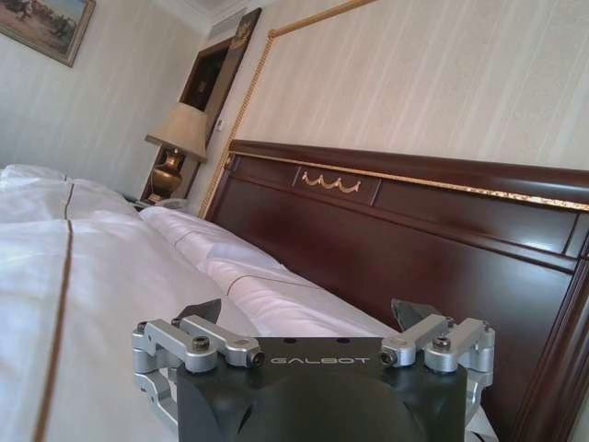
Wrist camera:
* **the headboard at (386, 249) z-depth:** 1.16 meters
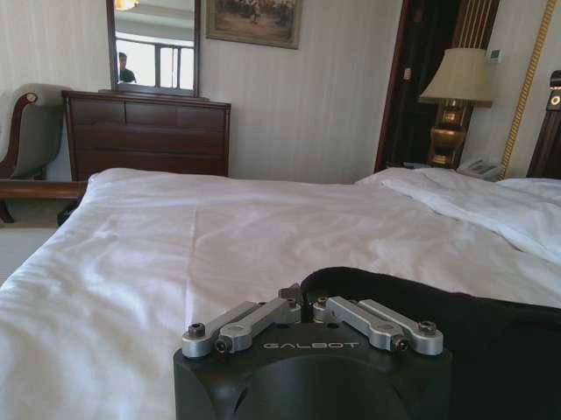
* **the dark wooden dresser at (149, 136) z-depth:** 2.53 meters
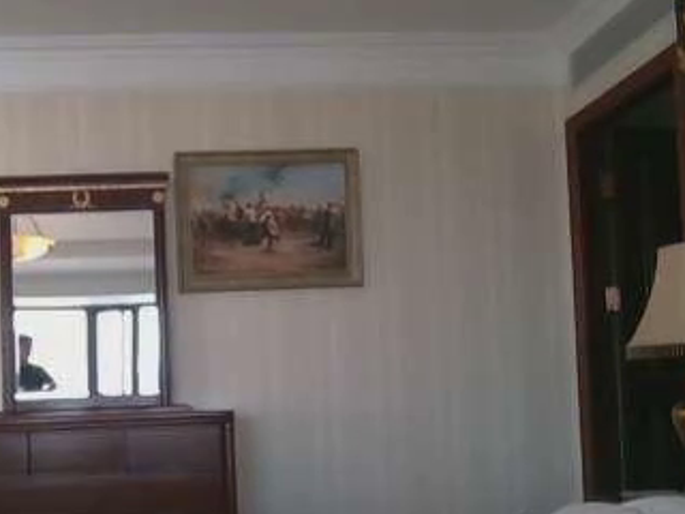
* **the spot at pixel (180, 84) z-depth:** 3.69 meters
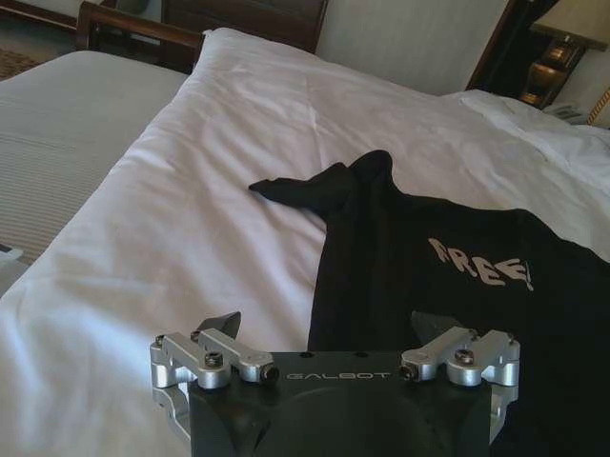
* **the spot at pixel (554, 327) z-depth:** 0.42 meters
